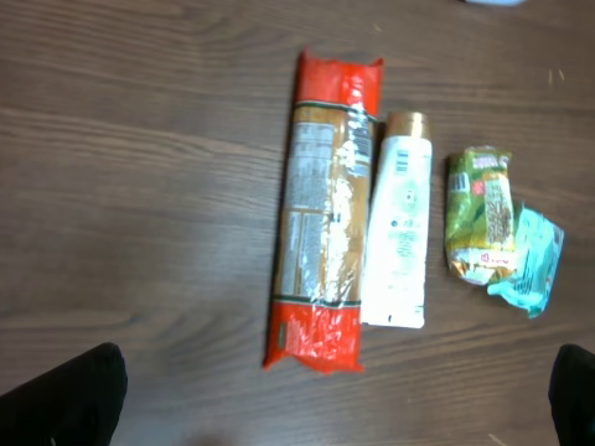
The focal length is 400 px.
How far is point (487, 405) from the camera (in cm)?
44.5
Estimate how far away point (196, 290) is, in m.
0.363
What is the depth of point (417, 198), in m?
0.393
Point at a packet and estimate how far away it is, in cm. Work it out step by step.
Pixel: (481, 228)
Endpoints: (475, 148), (482, 284)
Span in the image = sqrt((482 - 475)^2 + (284 - 148)^2) = 136 px
Actual span ≈ 14.1 cm
Distance = focal length * actual span / span in the image = 400 * 14.1 / 136 = 41.5 cm
